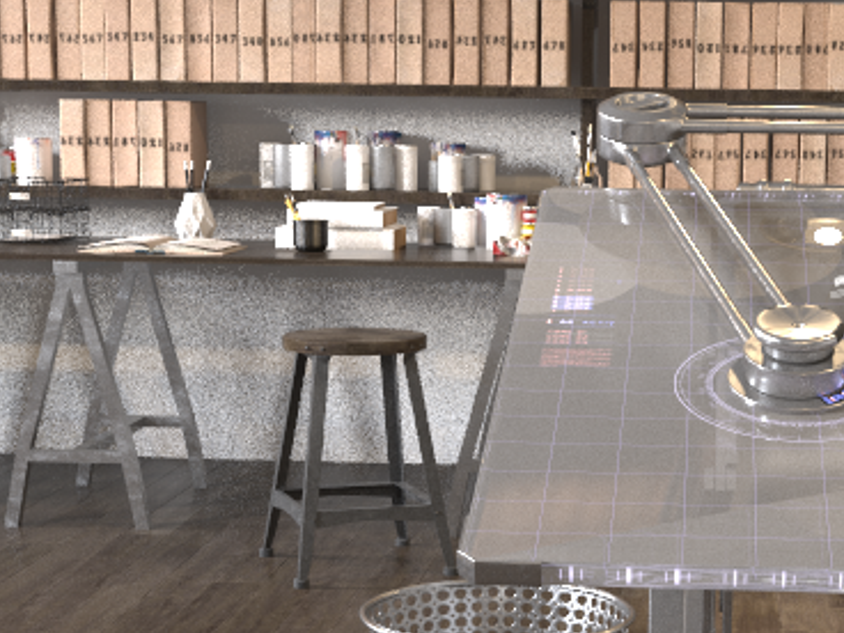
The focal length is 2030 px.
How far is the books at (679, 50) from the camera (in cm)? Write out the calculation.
Opposite edges: (681, 0), (679, 90)
Actual size ≈ 23.7 cm
Size in pixels = √((681 - 679)² + (90 - 0)²) = 90 px
Depth = focal length · actual size / size in pixels = 2030 · 23.7 / 90 = 534.6 cm
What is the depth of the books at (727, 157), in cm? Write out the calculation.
Opposite edges: (728, 131), (726, 191)
Actual size ≈ 15.6 cm
Size in pixels = √((728 - 726)² + (191 - 131)²) = 60 px
Depth = focal length · actual size / size in pixels = 2030 · 15.6 / 60 = 527.8 cm
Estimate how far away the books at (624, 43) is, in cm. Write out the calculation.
Opposite edges: (623, 0), (622, 88)
Actual size ≈ 23.2 cm
Size in pixels = √((623 - 622)² + (88 - 0)²) = 88 px
Depth = focal length · actual size / size in pixels = 2030 · 23.2 / 88 = 535.2 cm
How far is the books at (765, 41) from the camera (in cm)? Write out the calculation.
Opposite edges: (764, 1), (762, 91)
Actual size ≈ 23.4 cm
Size in pixels = √((764 - 762)² + (91 - 1)²) = 90 px
Depth = focal length · actual size / size in pixels = 2030 · 23.4 / 90 = 527.8 cm
